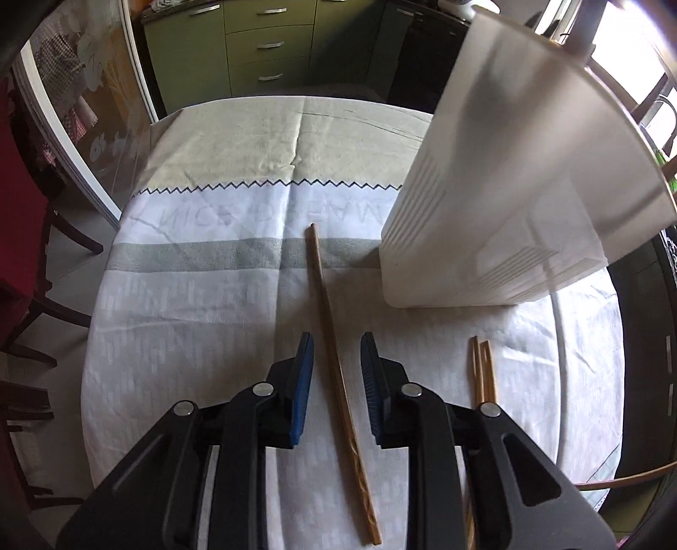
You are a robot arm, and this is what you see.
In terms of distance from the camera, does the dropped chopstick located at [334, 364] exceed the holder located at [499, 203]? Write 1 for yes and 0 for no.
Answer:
1
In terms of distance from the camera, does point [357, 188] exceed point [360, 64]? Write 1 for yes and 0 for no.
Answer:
0
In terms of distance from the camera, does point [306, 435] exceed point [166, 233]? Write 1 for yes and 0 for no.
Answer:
0
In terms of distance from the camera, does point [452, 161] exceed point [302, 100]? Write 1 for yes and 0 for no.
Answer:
0
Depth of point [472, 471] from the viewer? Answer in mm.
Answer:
roughly 53 mm
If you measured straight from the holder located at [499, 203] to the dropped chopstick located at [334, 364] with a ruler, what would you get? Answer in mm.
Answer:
roughly 122 mm
